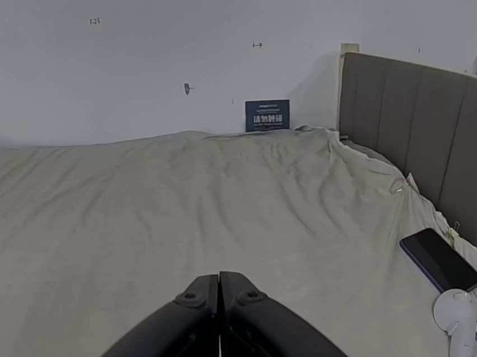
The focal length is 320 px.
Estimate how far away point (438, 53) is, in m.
1.215
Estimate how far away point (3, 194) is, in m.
0.737
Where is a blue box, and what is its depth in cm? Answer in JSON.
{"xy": [263, 112], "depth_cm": 124.7}
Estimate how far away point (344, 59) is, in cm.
109.0
